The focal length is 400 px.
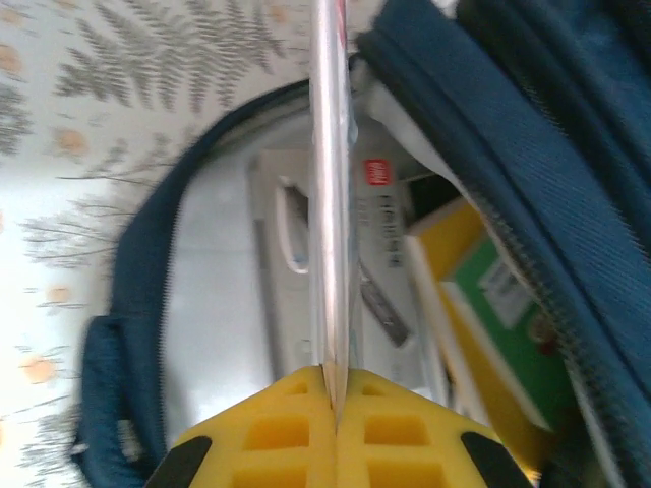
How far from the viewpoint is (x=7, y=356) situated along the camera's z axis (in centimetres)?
21.2

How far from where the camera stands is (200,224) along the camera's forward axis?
240mm

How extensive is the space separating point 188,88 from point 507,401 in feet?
0.977

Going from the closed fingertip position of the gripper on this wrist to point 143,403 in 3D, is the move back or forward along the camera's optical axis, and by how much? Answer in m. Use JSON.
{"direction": "forward", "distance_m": 0.084}

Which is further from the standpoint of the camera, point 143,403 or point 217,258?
point 217,258

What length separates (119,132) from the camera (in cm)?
25.0

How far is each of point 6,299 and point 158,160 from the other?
4.55 inches

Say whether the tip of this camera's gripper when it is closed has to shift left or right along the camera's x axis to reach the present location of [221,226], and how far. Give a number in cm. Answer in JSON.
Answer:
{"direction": "left", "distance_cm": 6.8}

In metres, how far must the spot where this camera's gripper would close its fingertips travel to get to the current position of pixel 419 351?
0.158

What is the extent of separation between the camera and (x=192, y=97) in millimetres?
273

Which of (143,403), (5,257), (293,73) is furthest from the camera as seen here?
(293,73)

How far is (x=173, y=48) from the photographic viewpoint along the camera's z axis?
0.272 m

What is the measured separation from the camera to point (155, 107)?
0.261 meters

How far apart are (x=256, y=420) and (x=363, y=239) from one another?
0.169 m

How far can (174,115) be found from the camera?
266mm

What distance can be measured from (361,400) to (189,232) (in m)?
0.191

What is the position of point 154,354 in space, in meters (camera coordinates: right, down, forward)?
(-0.081, 0.051, 0.183)

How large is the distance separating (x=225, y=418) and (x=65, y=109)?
9.84 inches

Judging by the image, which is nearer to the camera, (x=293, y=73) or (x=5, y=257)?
(x=5, y=257)

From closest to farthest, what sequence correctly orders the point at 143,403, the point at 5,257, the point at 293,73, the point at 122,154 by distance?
the point at 143,403
the point at 5,257
the point at 122,154
the point at 293,73

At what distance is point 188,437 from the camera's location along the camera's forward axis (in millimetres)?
63

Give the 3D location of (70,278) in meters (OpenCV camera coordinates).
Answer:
(-0.151, 0.019, 0.229)

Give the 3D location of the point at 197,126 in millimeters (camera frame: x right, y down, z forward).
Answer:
(-90, -81, 271)

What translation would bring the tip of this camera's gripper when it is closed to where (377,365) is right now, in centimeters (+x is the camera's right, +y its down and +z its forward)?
(2.6, 3.5, 13.2)

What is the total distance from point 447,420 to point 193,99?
0.883ft

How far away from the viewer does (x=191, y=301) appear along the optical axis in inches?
9.26

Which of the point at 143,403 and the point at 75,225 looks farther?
the point at 75,225
